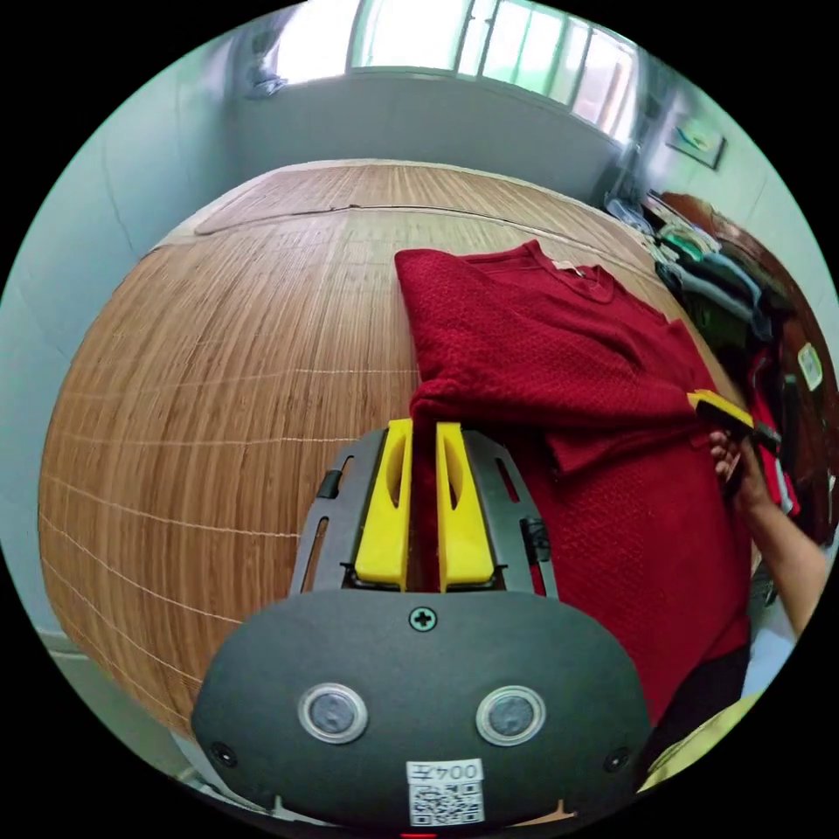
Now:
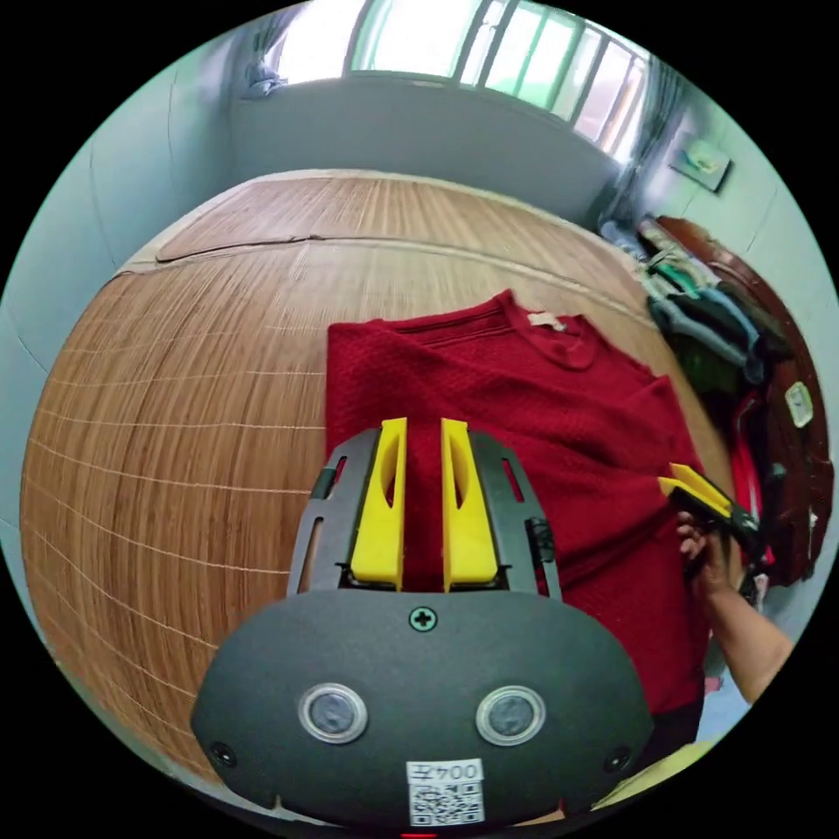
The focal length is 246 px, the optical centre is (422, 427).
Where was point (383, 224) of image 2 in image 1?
[411, 197]
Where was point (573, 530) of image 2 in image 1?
[622, 405]
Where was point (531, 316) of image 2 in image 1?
[555, 262]
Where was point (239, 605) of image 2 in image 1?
[306, 483]
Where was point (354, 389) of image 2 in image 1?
[424, 288]
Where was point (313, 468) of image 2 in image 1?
[389, 352]
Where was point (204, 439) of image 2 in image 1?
[275, 340]
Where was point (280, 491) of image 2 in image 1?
[358, 371]
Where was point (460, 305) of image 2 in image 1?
[494, 250]
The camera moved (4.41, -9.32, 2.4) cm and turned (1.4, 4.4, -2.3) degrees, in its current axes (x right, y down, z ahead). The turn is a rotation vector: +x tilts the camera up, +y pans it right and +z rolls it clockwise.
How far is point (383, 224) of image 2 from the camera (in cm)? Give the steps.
Same point in image 1: (411, 197)
Lens distortion: too large to triangulate
Estimated depth ≈ 38.9 cm
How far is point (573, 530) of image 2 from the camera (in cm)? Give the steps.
Same point in image 1: (622, 405)
Lens distortion: too large to triangulate
Estimated depth ≈ 16.9 cm
